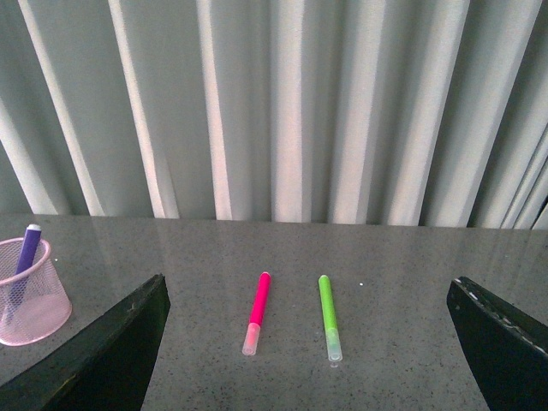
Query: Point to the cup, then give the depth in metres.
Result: x=31, y=293, 0.382 meters
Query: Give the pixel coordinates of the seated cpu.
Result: not in view
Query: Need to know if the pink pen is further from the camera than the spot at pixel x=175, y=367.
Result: yes
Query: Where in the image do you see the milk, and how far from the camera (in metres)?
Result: milk not found
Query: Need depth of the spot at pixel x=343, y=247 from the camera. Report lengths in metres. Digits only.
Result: 0.587
